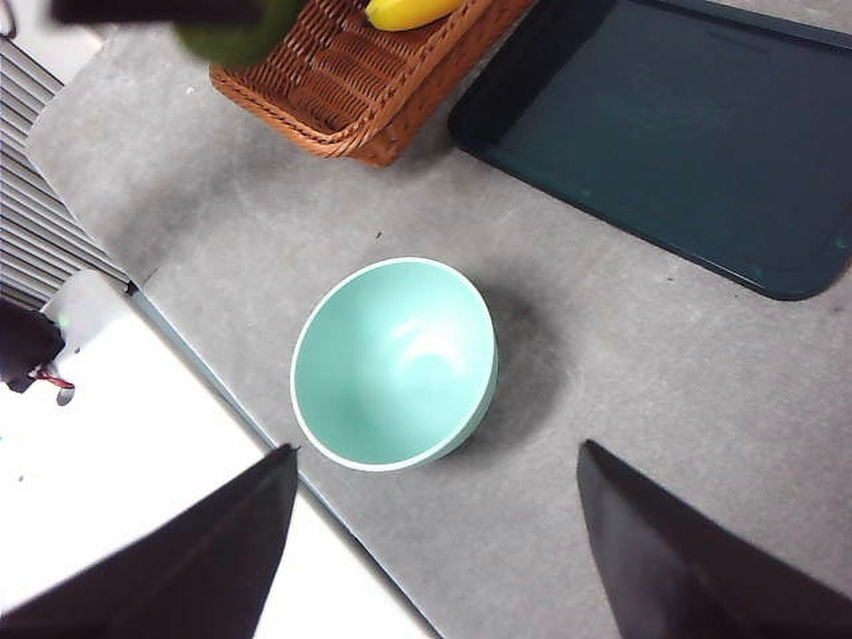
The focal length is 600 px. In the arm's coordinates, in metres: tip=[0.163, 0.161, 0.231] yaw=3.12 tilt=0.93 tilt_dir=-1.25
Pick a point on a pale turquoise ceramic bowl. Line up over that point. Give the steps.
Pale turquoise ceramic bowl: pixel (393, 364)
Spot straight below the gripper: (606, 564)
Error right in the picture ≈ -0.115 m
Error up in the picture ≈ 0.119 m
Picture right, in the arm's axes = (cos(yaw), sin(yaw)) = (cos(3.12), sin(3.12)) = (-1.000, 0.022)
Picture up, in the arm's axes = (-sin(yaw), cos(yaw)) = (-0.022, -1.000)
Move = error right × picture right + error up × picture up = -0.115 × (-1.000, 0.022) + 0.119 × (-0.022, -1.000) = (0.112, -0.122) m
New position = tip + move = (0.163, 0.161) + (0.112, -0.122) = (0.275, 0.039) m
Distance to move = √(0.112² + (-0.122)²) = 0.166 m
Lined up before moving (within 0.02 m)? 0.166 ≥ 0.02, so no
